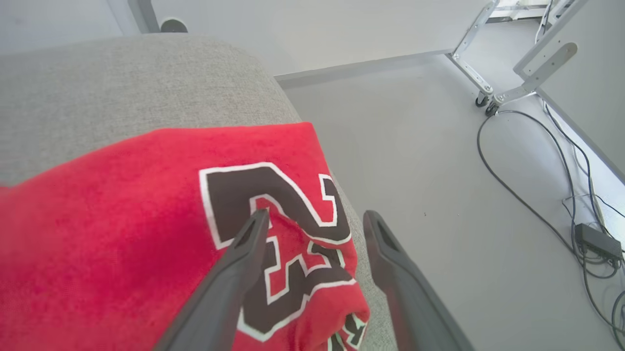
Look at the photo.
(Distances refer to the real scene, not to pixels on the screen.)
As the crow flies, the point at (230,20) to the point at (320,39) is 20.6 cm.
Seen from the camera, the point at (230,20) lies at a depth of 42.8 cm.
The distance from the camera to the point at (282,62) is 54.8 cm.
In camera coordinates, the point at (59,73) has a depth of 20.4 cm.
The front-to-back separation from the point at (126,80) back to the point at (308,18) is 27.9 cm.
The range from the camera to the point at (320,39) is 54.5 cm.
